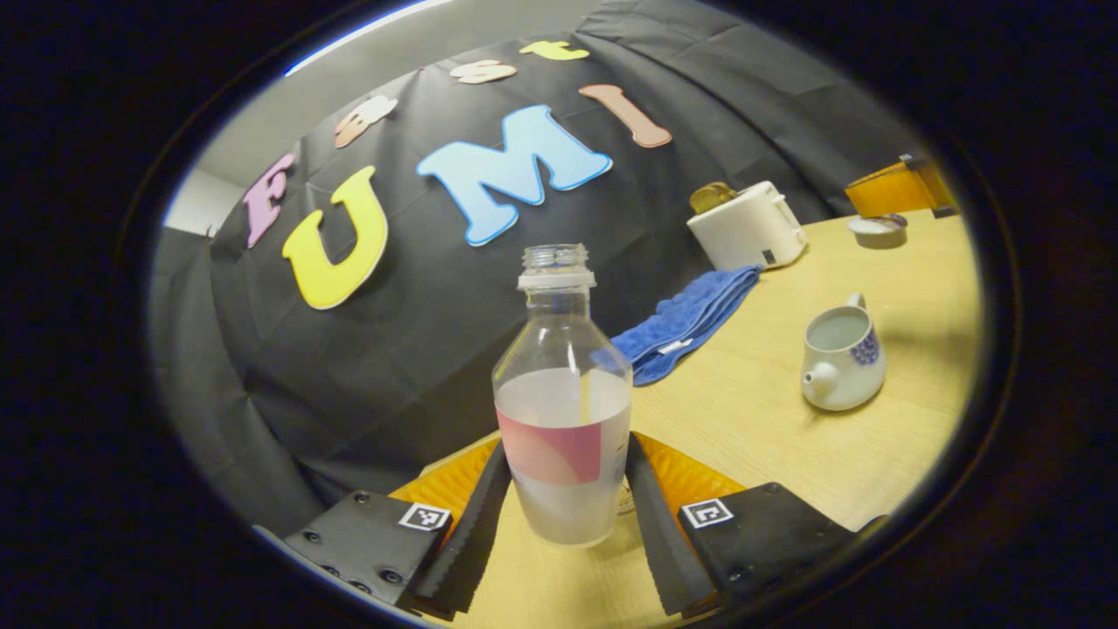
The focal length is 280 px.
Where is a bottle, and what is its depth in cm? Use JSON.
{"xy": [561, 372], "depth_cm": 10.0}
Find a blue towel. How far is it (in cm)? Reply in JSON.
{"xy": [688, 317], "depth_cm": 46.5}
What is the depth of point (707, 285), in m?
0.537
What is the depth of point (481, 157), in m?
0.522
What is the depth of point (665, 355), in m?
0.414
